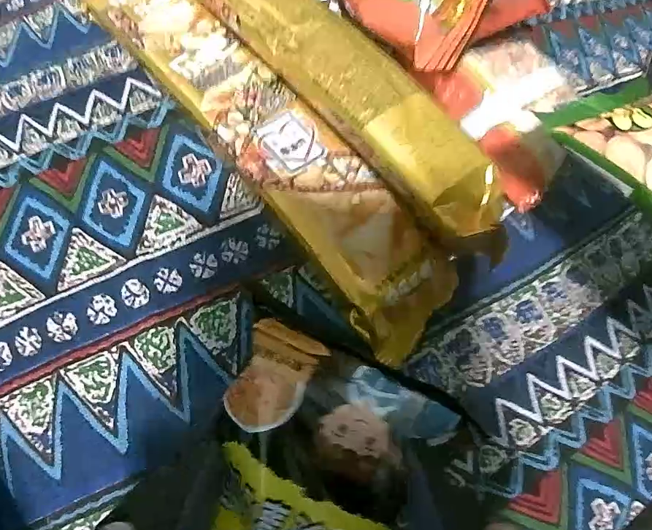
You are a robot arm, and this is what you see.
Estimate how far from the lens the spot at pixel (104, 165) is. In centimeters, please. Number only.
17.1
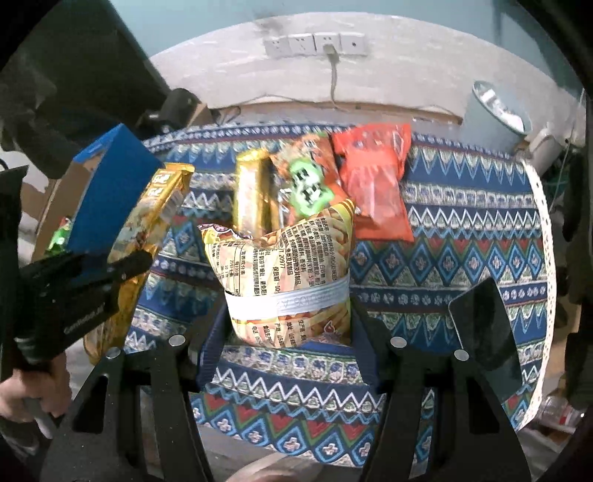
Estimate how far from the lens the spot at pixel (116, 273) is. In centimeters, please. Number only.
13.4
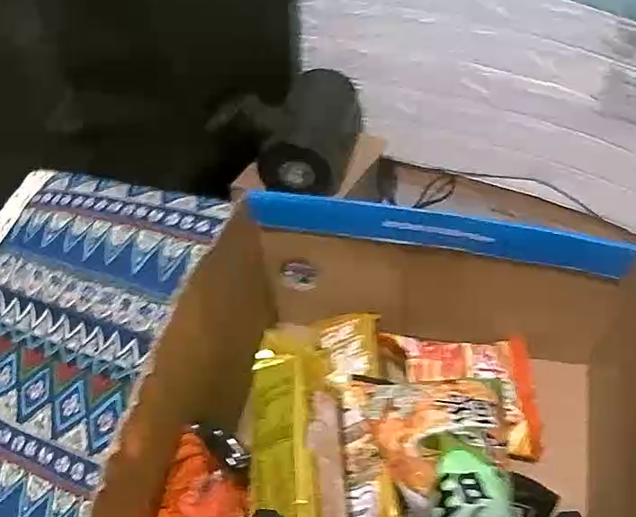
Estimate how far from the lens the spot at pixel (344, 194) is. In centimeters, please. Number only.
85.5
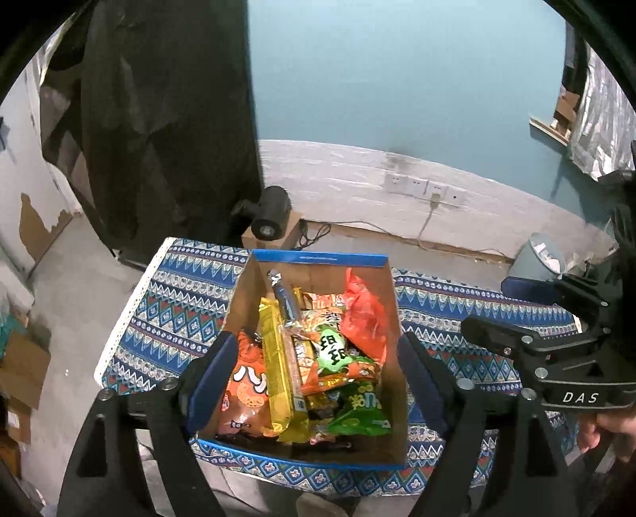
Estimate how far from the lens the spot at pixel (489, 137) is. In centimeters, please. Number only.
61.2
